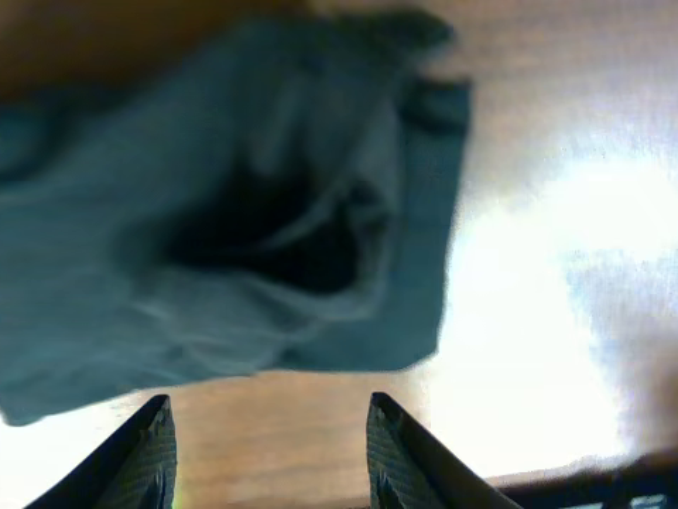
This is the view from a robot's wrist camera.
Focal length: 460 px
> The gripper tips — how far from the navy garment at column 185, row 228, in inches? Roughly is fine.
5 inches
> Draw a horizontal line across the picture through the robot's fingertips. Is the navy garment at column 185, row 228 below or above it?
above
